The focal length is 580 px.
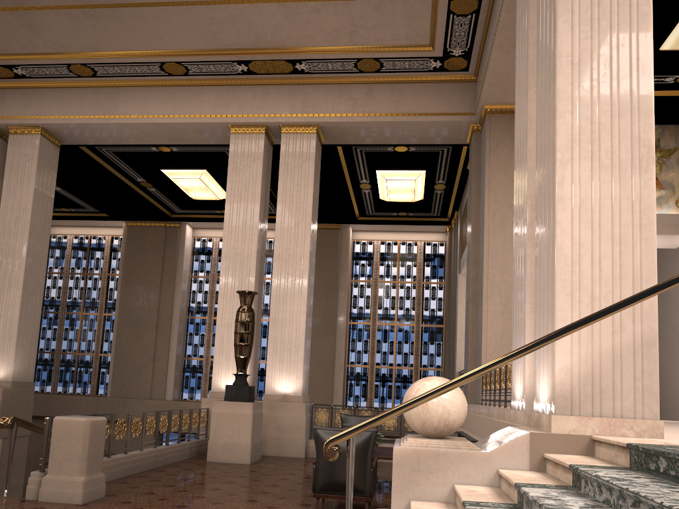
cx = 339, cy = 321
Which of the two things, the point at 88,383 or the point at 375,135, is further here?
the point at 88,383

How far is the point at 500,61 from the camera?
898cm

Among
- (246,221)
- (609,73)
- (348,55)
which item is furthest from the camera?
(246,221)

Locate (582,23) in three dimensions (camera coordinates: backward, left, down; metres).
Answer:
(-4.43, -1.84, -2.26)

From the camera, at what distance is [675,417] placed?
14780mm

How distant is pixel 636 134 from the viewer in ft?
14.0

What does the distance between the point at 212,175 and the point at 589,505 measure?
13.7 m

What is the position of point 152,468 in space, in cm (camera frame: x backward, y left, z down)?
(-814, 260, 205)

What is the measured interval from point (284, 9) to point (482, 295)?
5.74 metres

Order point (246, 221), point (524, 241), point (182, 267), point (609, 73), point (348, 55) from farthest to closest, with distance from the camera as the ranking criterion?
point (182, 267)
point (246, 221)
point (348, 55)
point (524, 241)
point (609, 73)

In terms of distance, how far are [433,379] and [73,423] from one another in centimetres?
357

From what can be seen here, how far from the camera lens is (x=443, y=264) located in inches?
717

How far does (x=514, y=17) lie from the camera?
793cm

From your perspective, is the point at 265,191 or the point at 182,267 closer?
the point at 265,191

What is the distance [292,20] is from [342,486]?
783 centimetres

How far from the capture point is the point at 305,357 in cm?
1106

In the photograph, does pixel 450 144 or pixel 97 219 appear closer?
pixel 450 144

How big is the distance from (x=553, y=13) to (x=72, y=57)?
9739 millimetres

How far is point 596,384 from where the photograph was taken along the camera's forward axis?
13.4 ft

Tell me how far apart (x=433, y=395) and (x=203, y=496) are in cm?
367

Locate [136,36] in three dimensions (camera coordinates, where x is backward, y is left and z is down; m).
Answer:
(-10.44, 3.63, -5.09)

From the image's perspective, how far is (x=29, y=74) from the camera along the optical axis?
38.6 ft

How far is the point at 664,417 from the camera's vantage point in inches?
607
